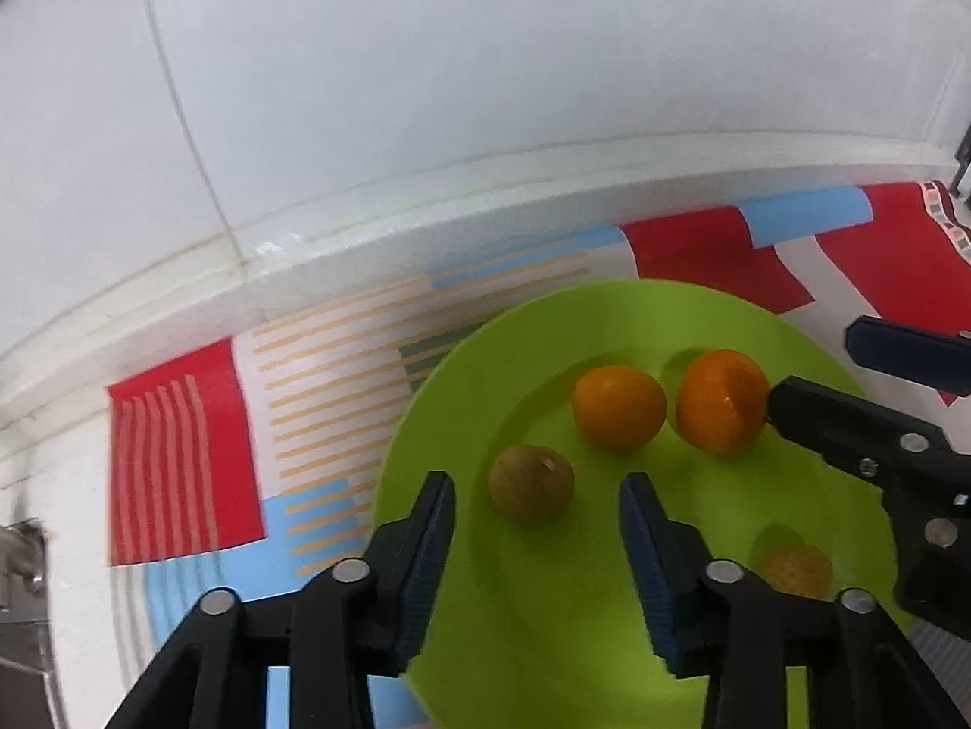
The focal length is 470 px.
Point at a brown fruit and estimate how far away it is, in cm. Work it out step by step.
Position in the image: (531, 485)
Opposite edges: (487, 485), (575, 485)
Apparent span = 575 − 487 = 88 px
Actual span ≈ 2.9 cm
Depth = focal length × actual span ÷ apparent span = 470 × 2.9 ÷ 88 = 15.5 cm
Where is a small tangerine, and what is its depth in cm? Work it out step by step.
Position in the image: (618, 407)
Opposite edges: (572, 408), (666, 408)
Apparent span = 666 − 572 = 94 px
Actual span ≈ 3.5 cm
Depth = focal length × actual span ÷ apparent span = 470 × 3.5 ÷ 94 = 17.5 cm
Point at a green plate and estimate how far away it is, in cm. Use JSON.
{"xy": [588, 701], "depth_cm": 12.0}
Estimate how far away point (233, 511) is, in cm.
15.5
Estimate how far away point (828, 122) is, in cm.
25.4
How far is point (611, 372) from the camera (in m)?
0.166
